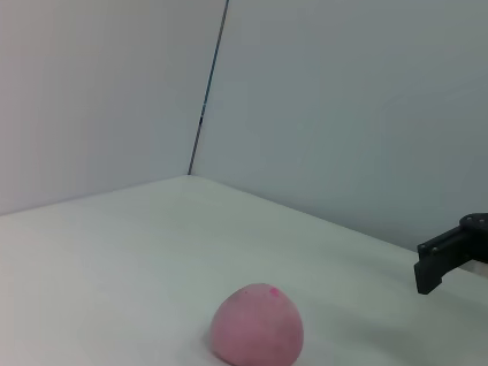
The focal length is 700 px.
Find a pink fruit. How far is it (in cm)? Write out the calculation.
Position in the image: (257, 334)
Edges: (211, 328), (302, 328)
Apparent span = 302 - 211 = 91 px
True span ≈ 6.3 cm
Depth = focal length × true span / apparent span = 700 × 6.3 / 91 = 48.5 cm
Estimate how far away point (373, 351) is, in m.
0.556
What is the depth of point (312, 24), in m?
0.851
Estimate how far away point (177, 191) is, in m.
0.841
